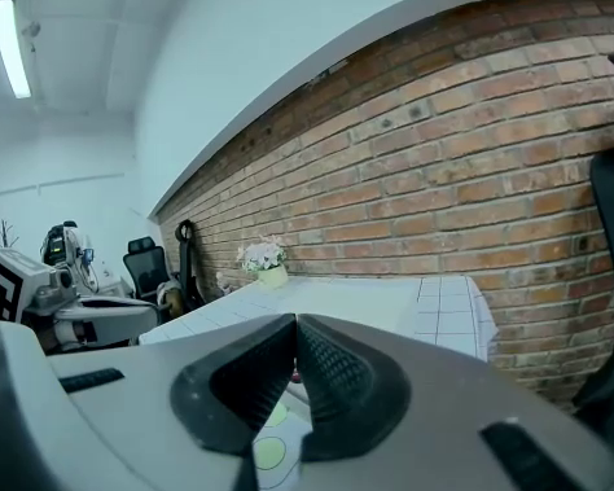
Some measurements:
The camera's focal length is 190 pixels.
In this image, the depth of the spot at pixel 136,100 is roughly 5.7 ft.
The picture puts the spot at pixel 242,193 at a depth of 3.0 ft.
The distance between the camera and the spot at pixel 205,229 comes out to 4.3 ft.
